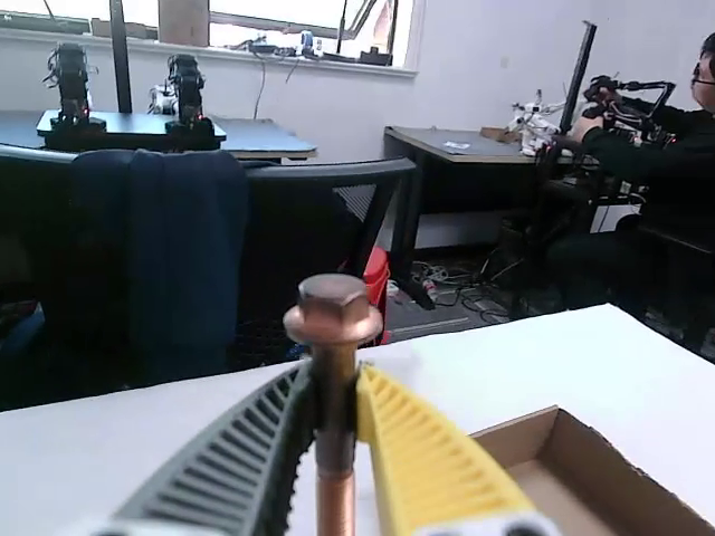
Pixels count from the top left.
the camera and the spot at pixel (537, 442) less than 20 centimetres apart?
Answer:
no
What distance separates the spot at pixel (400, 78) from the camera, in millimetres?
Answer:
2349 millimetres
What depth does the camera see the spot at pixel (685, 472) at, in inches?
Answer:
19.4 inches
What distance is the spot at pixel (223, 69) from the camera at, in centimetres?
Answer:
205.2 centimetres
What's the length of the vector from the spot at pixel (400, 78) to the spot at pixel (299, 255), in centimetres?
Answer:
180.5 centimetres
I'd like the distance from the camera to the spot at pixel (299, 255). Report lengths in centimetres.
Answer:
79.1 centimetres
